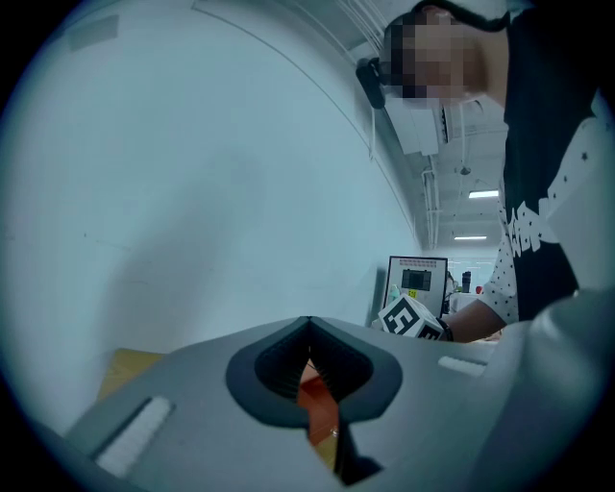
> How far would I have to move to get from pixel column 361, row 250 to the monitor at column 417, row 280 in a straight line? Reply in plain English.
roughly 19.0 inches
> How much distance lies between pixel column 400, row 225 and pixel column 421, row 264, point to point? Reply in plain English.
They're about 46.9 inches apart.
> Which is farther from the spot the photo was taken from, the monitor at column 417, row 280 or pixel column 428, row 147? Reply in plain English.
That would be pixel column 428, row 147.
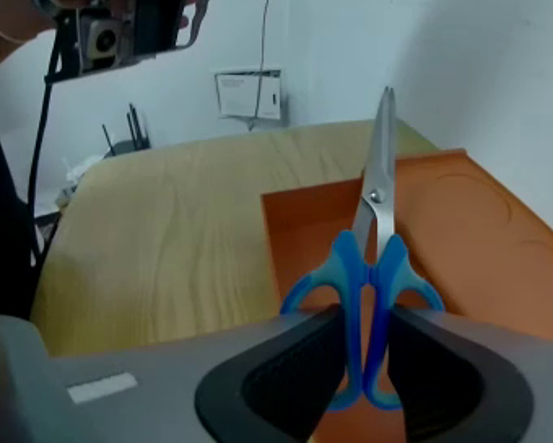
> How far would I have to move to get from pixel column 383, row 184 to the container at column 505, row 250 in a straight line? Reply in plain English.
roughly 5.2 inches
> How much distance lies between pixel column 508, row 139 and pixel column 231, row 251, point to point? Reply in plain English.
They're about 15.3 inches apart.
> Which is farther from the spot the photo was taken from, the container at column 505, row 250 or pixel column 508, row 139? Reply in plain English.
That would be pixel column 508, row 139.
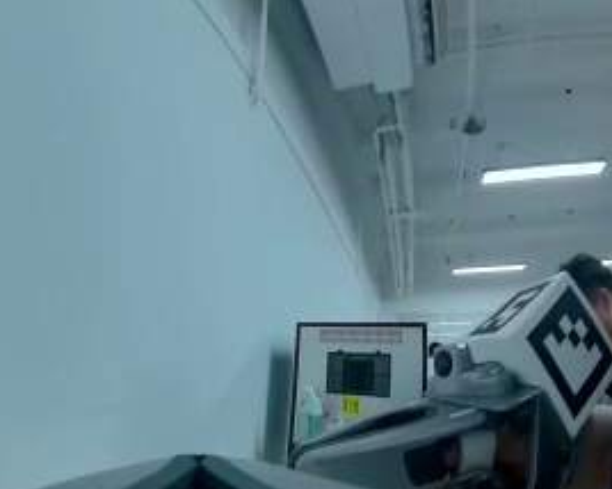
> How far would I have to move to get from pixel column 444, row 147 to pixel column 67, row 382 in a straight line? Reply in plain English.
roughly 179.4 inches
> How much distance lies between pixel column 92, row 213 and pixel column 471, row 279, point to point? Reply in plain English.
They're about 288.6 inches apart.
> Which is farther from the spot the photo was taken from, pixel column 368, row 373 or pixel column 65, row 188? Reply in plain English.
That would be pixel column 368, row 373.
